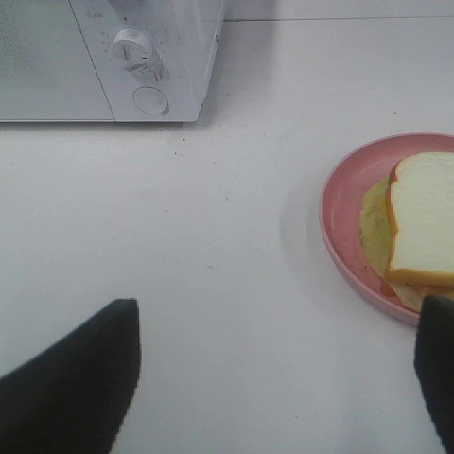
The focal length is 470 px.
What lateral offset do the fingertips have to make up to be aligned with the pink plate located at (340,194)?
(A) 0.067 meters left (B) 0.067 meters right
B
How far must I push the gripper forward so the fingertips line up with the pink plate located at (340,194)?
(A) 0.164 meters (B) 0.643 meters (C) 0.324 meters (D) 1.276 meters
C
